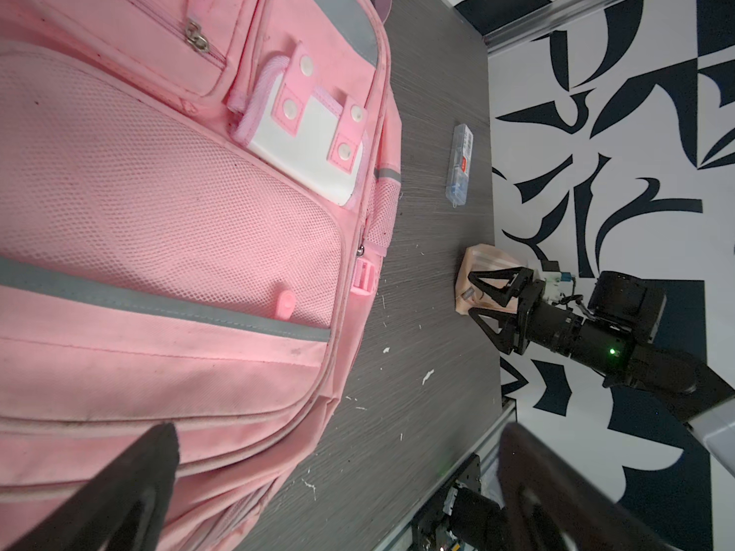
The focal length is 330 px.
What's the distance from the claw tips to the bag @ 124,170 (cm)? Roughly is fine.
Distance is 15 cm.
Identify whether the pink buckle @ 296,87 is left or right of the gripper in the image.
Left, that's it.
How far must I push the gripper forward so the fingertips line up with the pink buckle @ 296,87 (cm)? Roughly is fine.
Approximately 20 cm.
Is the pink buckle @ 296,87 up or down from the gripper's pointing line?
Move up.
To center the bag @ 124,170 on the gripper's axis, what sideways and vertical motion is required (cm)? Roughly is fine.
Move 10 cm to the left and 5 cm up.
